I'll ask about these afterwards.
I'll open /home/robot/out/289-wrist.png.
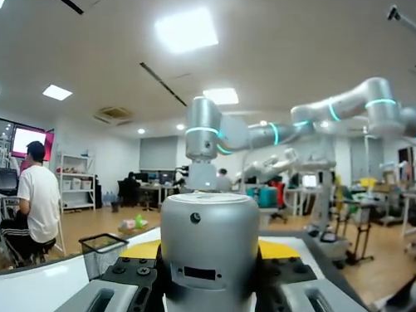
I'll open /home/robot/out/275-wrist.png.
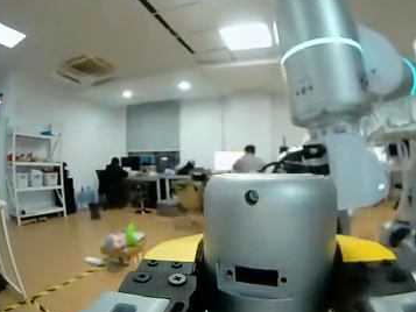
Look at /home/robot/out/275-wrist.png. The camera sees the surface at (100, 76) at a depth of 4.17 metres.
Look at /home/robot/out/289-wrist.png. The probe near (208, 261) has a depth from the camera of 0.07 metres.
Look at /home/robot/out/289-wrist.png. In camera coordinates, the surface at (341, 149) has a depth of 3.57 metres.
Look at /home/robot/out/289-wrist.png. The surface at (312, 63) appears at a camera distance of 1.99 metres.
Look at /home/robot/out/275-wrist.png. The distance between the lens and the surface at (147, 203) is 5.20 metres.
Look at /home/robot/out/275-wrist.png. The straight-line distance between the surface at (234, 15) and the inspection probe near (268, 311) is 2.92 metres.
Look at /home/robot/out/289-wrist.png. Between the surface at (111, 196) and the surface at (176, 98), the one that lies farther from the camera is the surface at (111, 196).
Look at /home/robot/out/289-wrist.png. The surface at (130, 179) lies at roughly 5.35 metres from the camera.
